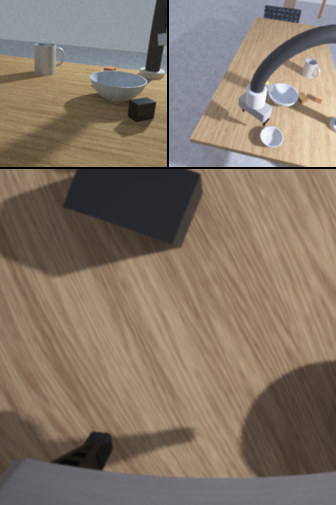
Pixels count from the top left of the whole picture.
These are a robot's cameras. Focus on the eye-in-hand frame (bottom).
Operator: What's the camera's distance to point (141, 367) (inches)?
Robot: Looks like 6.9 inches.
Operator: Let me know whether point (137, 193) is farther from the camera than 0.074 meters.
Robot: Yes
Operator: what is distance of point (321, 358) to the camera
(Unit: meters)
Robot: Looks like 0.161 meters.
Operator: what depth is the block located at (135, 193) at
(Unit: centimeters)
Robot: It's 11.4 centimeters away.
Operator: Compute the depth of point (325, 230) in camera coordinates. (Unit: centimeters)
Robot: About 14.3 centimeters from the camera.
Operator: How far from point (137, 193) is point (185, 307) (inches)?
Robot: Estimated: 2.7 inches.
